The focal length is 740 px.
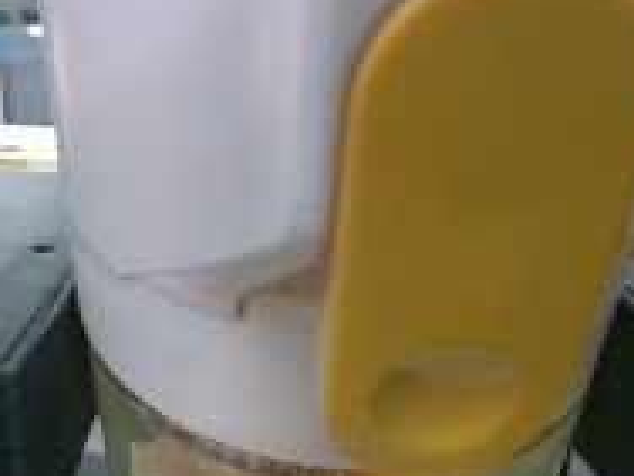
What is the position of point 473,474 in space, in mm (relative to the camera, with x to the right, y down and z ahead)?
(14, 22, 70)

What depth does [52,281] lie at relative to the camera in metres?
0.087

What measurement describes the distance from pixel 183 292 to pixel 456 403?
2.6cm

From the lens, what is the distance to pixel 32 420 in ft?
0.245

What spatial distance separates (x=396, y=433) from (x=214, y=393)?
0.017 m

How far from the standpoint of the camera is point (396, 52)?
48 mm

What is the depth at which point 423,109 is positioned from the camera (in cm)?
5.0

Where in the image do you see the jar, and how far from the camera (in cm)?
[352, 241], 5.5 cm

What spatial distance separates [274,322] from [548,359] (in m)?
0.024

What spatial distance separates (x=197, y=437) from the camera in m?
0.069

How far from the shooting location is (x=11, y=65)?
170.31 inches

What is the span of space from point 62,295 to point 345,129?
0.158 ft

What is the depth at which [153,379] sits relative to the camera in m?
0.069

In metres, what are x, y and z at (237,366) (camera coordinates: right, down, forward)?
(-0.007, 0.011, 0.064)

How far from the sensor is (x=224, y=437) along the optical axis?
0.224 feet
